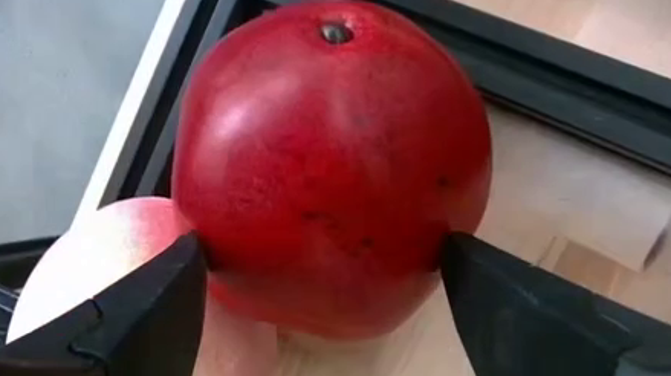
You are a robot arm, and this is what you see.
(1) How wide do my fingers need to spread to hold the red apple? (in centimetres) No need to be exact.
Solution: 7 centimeters
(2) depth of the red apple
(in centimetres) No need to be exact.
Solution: 9 centimeters
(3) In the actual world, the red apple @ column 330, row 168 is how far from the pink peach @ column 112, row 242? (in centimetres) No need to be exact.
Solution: 6 centimeters
